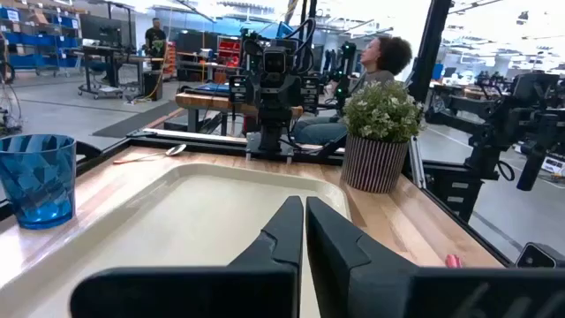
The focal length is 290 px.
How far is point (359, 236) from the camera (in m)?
0.07
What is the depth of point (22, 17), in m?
4.09
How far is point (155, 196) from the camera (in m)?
0.48
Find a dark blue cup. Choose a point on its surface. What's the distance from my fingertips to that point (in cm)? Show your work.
Where the fingertips would meet: pixel (311, 211), depth ≈ 11.0 cm
Dark blue cup: pixel (38, 162), depth ≈ 35.5 cm
Ahead = object depth - fingertip depth = 35.5 - 11.0 = 24.5 cm
Right of the fingertips ≈ -31.9 cm
Down from the fingertips ≈ -1.7 cm
Straight-line distance = √(ahead² + right² + down²) = √(24.5² + (-31.9)² + (-1.7)²) = 40.3 cm
